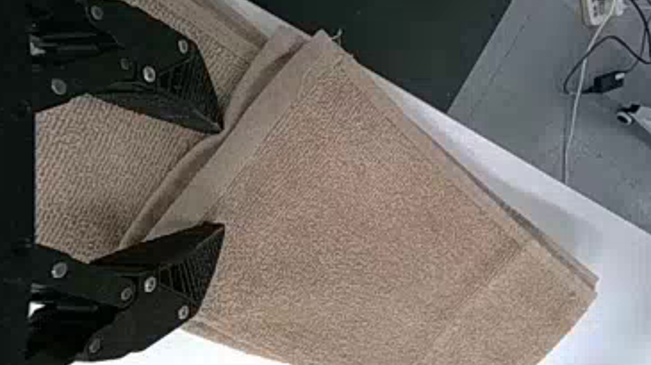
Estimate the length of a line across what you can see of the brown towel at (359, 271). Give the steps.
Physical span ≈ 16.2 cm
Opposite edges: (281, 359), (455, 165)
Span in the image = √((455 - 281)² + (359 - 165)²) = 261 px
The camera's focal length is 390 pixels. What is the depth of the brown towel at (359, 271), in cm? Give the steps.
Depth = focal length · physical span / span in the image = 390 · 16.2 / 261 = 24.2 cm
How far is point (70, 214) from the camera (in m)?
0.184
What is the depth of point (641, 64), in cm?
128.8
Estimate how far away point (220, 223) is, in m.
0.201
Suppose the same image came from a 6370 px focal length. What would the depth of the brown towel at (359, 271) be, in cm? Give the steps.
Depth = focal length · physical span / span in the image = 6370 · 16.2 / 261 = 395.4 cm
